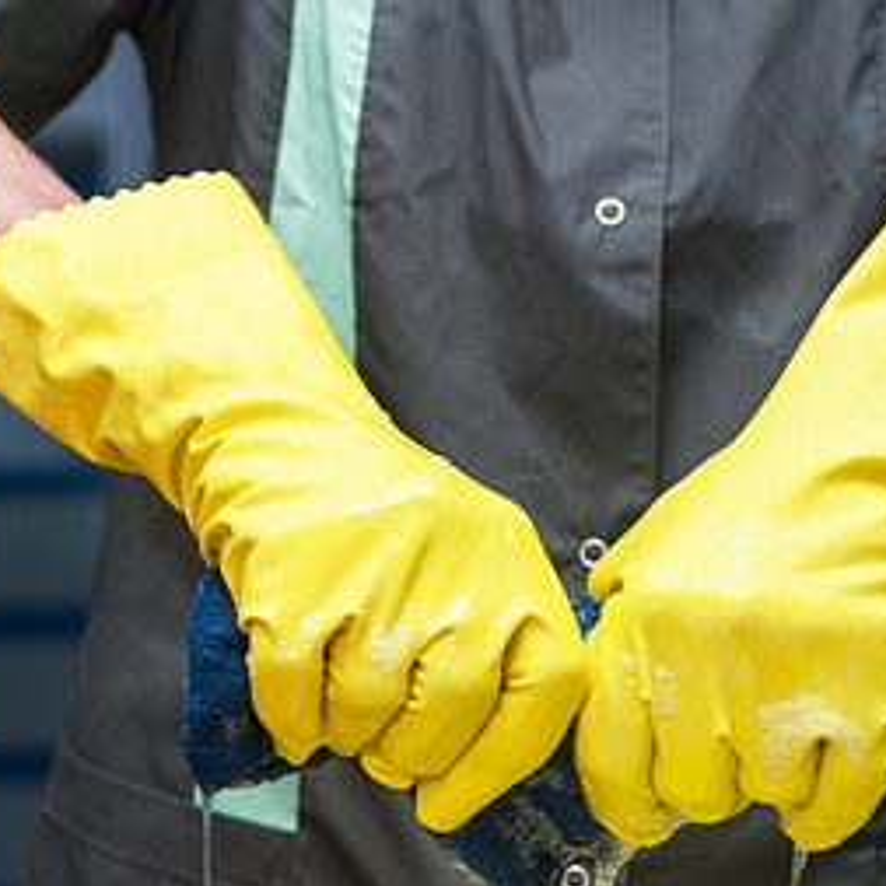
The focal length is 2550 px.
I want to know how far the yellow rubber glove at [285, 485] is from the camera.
80.3 cm.
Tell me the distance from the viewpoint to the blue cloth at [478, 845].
81.0 cm.
